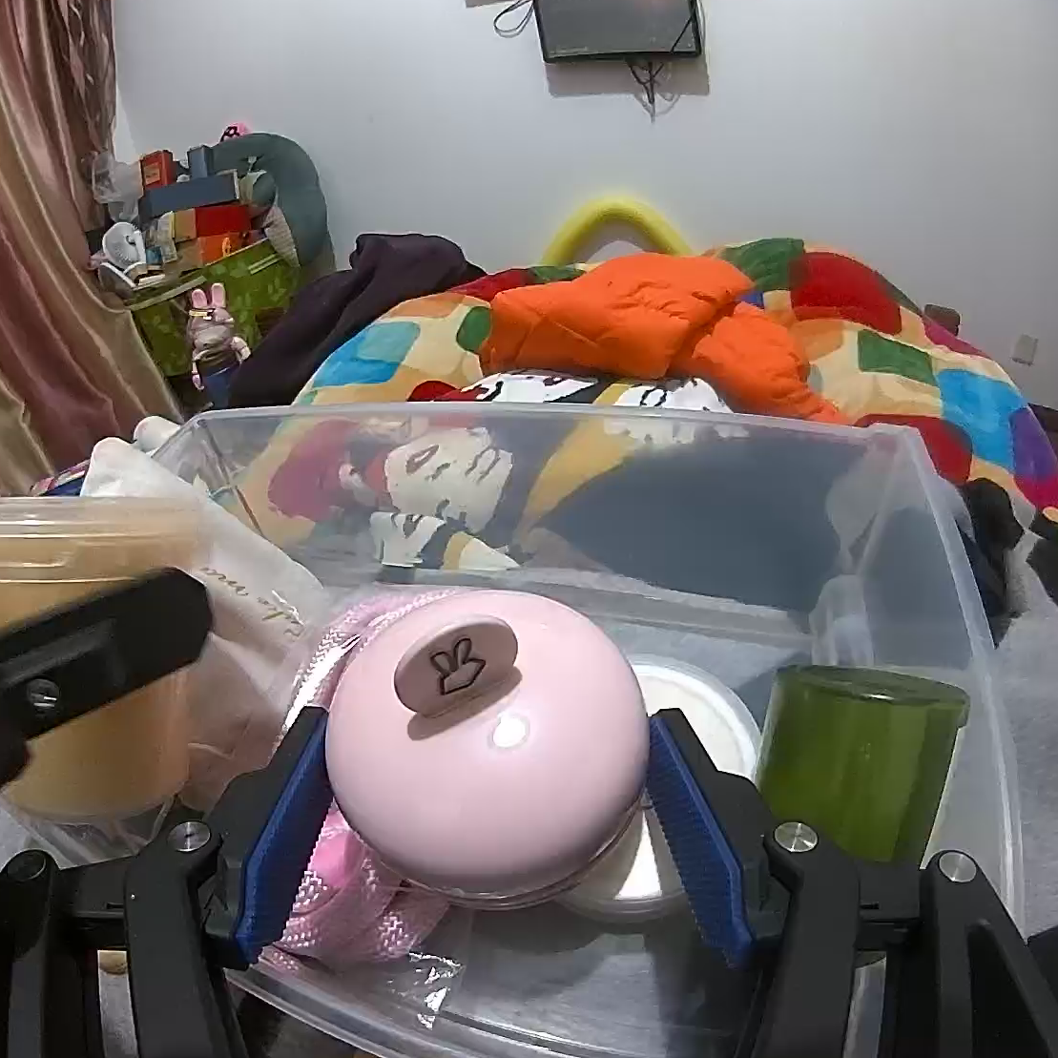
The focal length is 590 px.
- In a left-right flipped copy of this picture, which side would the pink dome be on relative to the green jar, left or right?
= right
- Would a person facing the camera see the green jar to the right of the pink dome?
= no
